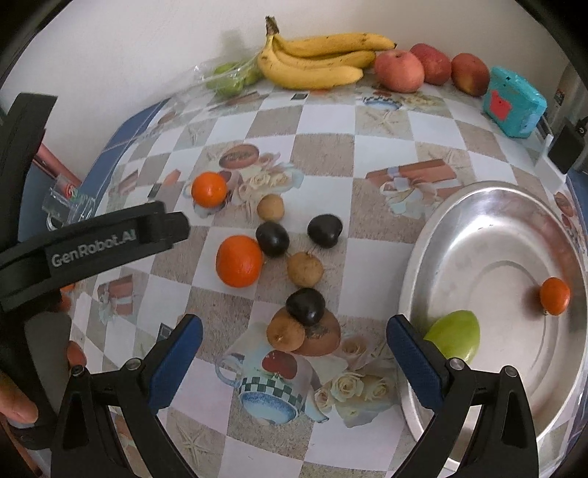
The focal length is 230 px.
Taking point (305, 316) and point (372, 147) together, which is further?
point (372, 147)

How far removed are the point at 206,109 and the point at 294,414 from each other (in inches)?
17.38

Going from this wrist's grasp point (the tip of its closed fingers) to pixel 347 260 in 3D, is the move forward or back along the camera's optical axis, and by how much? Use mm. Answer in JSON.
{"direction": "forward", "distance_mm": 41}

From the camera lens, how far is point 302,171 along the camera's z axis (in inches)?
8.32

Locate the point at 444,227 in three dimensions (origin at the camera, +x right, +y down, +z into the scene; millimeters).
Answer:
(109, -18, 135)

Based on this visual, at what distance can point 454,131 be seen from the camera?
7.42 inches

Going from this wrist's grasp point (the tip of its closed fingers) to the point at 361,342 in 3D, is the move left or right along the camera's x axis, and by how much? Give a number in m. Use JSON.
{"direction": "right", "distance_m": 0.048}

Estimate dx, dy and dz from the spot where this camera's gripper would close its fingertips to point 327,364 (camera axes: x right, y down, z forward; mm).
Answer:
(24, 42, 16)

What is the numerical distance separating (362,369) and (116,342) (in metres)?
0.267

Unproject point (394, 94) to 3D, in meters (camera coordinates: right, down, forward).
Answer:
(0.140, -0.218, 0.231)

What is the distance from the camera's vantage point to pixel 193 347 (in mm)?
94

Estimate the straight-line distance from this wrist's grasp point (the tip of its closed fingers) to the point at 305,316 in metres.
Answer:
0.018

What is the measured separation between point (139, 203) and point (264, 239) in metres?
0.231

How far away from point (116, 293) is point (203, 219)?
6.14 inches

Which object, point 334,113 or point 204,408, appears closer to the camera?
point 204,408

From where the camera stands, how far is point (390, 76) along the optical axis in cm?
21.0

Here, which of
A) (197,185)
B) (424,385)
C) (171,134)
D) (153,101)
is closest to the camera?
(424,385)

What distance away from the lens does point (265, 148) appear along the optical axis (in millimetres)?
236

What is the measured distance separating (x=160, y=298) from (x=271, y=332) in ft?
0.432

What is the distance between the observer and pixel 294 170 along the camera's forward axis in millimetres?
215

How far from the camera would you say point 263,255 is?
18.8cm

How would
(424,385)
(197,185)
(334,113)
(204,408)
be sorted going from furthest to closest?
1. (334,113)
2. (197,185)
3. (204,408)
4. (424,385)

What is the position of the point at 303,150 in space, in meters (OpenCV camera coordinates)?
(0.011, -0.108, 0.221)

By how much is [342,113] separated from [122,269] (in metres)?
0.339

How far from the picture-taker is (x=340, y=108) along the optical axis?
0.236 metres

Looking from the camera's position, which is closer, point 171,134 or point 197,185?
point 197,185

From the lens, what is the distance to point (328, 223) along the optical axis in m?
0.165
